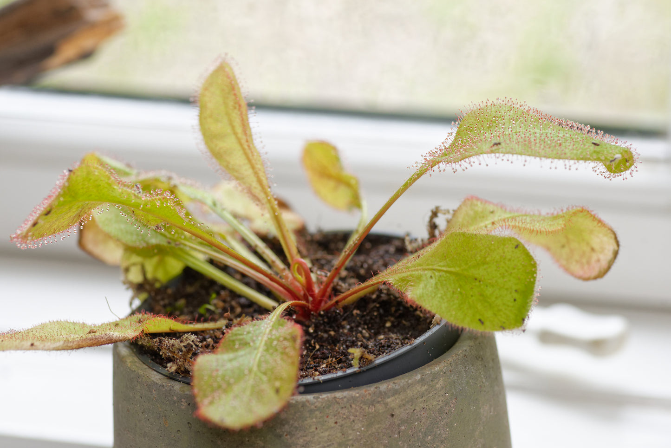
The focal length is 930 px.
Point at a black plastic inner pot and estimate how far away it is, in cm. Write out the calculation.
Pixel: (361, 374)
Edge pixels: (141, 360), (453, 345)
Span in the image = sqrt((453 - 141)**2 + (360 - 345)**2) = 312 px
Physical span ~ 8.5 cm
Depth = focal length * physical span / span in the image = 930 * 8.5 / 312 = 25.3 cm
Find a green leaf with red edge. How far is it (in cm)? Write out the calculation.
Pixel: (98, 200)
Edge pixels: (39, 206), (221, 244)
Span in the image = sqrt((221 - 39)**2 + (244 - 206)**2) = 186 px
Physical span ~ 5.0 cm
Depth = focal length * physical span / span in the image = 930 * 5.0 / 186 = 25.0 cm
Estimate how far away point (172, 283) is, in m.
0.33
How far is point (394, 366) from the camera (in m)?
0.25
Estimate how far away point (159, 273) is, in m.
0.33
